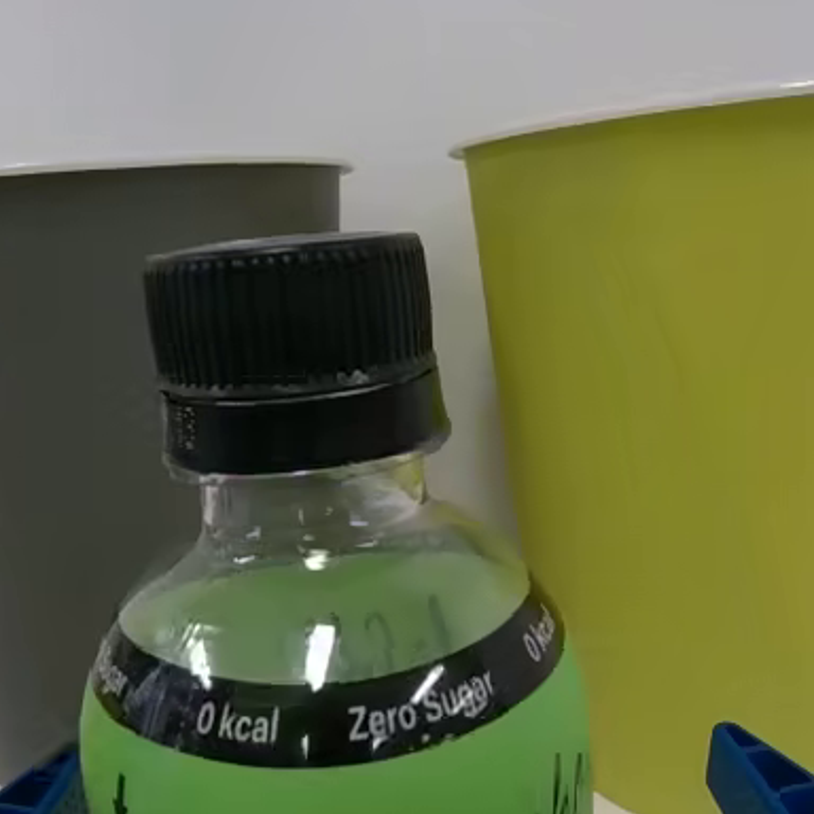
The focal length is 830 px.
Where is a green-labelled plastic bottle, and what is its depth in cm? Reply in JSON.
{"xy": [352, 810], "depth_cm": 7.7}
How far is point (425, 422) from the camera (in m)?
0.087
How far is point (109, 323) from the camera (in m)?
0.228
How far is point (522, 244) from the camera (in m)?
0.246
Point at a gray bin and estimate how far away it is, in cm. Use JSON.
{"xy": [47, 410], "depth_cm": 23.4}
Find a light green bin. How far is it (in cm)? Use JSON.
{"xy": [749, 431], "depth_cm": 22.1}
